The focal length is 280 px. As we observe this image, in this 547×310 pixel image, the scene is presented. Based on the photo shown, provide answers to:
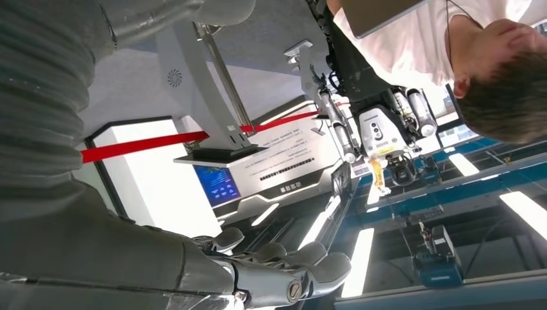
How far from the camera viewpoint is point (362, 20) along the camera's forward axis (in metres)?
0.242

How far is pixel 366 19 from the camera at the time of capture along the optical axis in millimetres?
240

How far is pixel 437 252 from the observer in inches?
64.43
